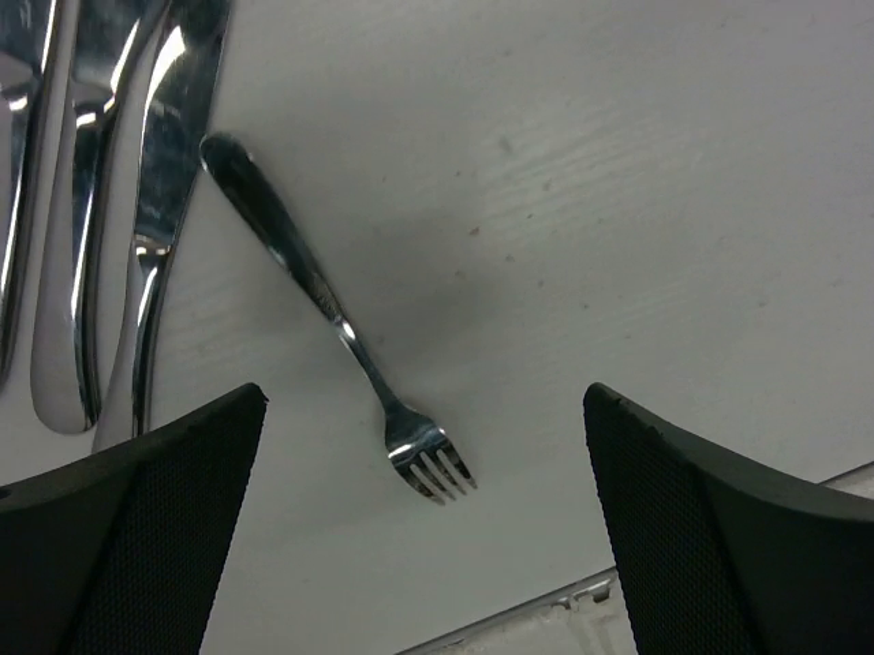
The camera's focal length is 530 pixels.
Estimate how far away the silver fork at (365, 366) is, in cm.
20.0
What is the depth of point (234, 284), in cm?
17.6
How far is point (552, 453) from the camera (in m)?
0.227
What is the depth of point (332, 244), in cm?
17.6
